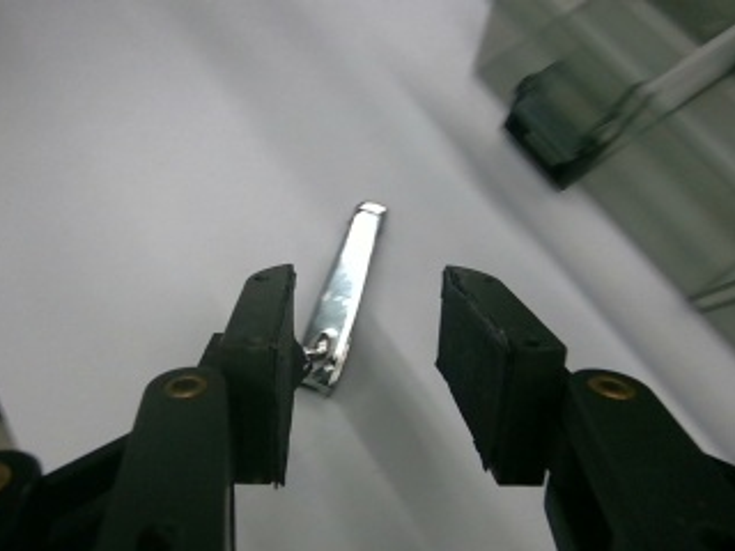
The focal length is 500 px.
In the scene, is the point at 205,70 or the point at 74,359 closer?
the point at 74,359

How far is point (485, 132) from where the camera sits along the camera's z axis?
160 mm

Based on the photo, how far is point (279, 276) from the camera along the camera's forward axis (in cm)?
9.5

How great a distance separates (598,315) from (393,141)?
0.08m

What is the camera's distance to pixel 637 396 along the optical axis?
66 mm

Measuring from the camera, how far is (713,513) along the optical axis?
0.05 metres

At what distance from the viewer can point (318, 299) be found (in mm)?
144

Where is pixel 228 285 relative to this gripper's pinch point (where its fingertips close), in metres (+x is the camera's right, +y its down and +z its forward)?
(-0.040, -0.003, 0.032)

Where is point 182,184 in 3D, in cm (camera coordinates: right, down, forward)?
(-5.9, -2.9, 15.4)

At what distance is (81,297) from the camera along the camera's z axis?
5.63 inches

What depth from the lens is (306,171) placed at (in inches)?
6.13

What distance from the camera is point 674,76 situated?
117 millimetres

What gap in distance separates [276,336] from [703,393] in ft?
0.40

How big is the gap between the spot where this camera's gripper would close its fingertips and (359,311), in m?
0.03

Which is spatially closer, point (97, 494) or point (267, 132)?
point (97, 494)

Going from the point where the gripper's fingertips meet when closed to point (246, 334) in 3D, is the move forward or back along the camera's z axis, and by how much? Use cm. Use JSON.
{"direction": "back", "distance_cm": 3.8}

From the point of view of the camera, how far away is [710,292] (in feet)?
0.44

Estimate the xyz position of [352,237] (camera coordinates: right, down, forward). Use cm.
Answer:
(-0.5, -1.1, 14.9)

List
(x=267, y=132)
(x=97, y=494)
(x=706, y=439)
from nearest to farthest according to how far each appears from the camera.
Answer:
(x=97, y=494), (x=706, y=439), (x=267, y=132)

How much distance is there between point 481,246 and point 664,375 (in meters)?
0.06

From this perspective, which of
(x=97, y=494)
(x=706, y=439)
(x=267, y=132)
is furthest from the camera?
(x=267, y=132)

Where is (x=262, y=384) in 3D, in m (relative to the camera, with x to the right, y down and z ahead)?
(-0.015, 0.016, 0.072)

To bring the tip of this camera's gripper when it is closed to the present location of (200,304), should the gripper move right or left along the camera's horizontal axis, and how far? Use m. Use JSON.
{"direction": "left", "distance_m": 0.048}

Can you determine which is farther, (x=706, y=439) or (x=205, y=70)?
(x=205, y=70)

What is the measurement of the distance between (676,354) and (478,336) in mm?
92

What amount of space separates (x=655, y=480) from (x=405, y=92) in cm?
13.8

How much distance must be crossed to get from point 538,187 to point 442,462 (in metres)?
0.09
